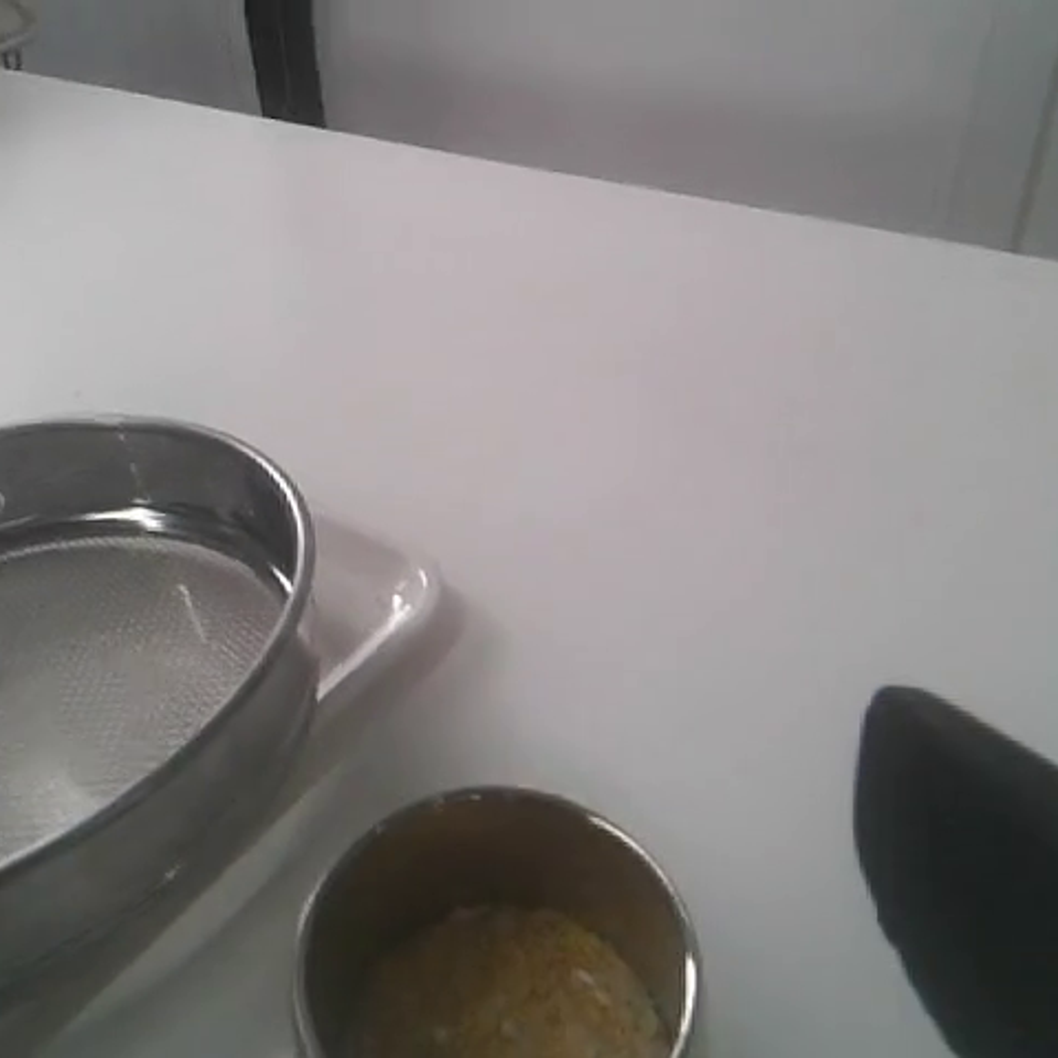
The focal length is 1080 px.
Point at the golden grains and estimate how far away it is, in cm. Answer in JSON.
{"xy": [512, 981], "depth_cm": 21.9}
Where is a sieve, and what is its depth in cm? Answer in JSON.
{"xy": [261, 662], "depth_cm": 27.0}
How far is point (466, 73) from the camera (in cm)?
117.0
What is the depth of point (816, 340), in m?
0.51
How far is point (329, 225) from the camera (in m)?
0.67
